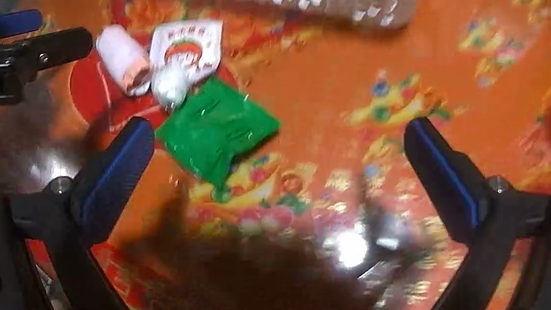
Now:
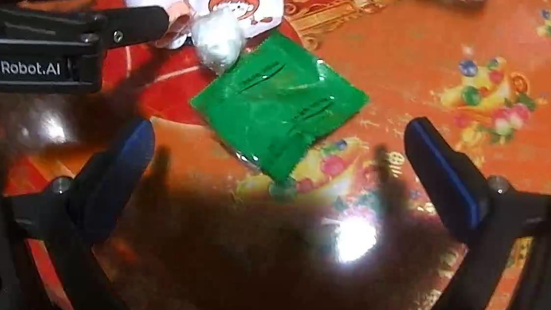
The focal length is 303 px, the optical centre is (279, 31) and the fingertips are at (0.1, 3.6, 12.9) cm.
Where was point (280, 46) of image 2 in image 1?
[217, 86]
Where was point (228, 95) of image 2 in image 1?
[178, 126]
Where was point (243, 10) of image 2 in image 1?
[190, 59]
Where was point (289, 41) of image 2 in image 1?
[223, 82]
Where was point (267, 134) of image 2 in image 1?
[204, 153]
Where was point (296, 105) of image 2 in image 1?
[224, 131]
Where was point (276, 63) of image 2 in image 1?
[213, 100]
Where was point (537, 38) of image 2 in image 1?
[459, 51]
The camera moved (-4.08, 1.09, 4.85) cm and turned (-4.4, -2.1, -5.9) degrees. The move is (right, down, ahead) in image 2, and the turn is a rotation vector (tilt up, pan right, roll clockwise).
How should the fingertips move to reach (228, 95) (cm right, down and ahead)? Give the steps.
Match in image 1: (178, 126)
Lens distortion: too large to triangulate
Depth ≈ 14.6 cm
Right of the camera = (x − centre x) × depth ÷ focal length = (228 − 279) × 14.6 ÷ 303 = -2.5 cm
Down from the camera = (y − centre y) × depth ÷ focal length = (95 − 31) × 14.6 ÷ 303 = 3.1 cm
From the fingertips = (right, down, depth) − fingertips = (-2.5, 3.1, 14.6) − (0.1, 3.6, 12.9) = (-2.6, -0.5, 1.7) cm
Between the fingers? no
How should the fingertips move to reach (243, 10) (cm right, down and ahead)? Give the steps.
Match in image 1: (190, 59)
Lens distortion: too large to triangulate
Depth ≈ 18.8 cm
Right of the camera = (x − centre x) × depth ÷ focal length = (243 − 279) × 18.8 ÷ 303 = -2.2 cm
Down from the camera = (y − centre y) × depth ÷ focal length = (10 − 31) × 18.8 ÷ 303 = -1.3 cm
From the fingertips = (right, down, depth) − fingertips = (-2.2, -1.3, 18.8) − (0.1, 3.6, 12.9) = (-2.3, -4.9, 5.9) cm
Between the fingers? no
